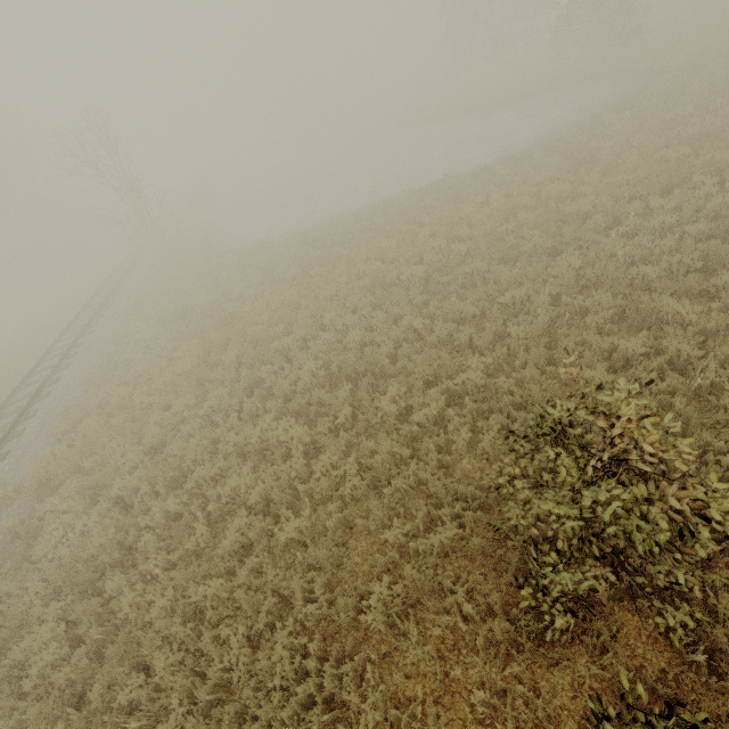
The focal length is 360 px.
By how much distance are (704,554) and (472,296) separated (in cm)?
677

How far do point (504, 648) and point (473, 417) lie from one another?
345 cm

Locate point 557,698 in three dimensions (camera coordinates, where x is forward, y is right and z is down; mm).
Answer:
(3736, 1979, 3427)

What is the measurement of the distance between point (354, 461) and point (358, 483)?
1.34ft

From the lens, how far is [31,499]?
354 inches

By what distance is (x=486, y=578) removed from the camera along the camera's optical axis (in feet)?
15.6

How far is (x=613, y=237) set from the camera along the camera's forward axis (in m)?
8.86

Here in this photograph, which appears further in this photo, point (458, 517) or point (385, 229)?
point (385, 229)

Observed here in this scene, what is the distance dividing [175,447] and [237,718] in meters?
5.51

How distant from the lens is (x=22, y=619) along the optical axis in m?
6.45

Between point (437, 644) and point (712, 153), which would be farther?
point (712, 153)

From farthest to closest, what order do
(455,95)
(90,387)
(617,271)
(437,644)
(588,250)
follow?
1. (455,95)
2. (90,387)
3. (588,250)
4. (617,271)
5. (437,644)

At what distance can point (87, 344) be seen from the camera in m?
15.9

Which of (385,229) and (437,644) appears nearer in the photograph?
(437,644)

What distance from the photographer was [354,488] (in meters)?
6.45

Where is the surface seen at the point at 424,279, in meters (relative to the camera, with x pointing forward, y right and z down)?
(10.93, 1.79, -2.54)

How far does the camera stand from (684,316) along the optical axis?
19.9ft

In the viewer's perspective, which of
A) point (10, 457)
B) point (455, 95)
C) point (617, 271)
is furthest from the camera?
point (455, 95)

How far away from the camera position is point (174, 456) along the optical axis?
8719 millimetres

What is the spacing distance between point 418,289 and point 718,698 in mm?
8909

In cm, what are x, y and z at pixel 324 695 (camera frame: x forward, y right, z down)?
(424, -47, 385)

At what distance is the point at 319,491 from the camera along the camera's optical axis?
20.7ft
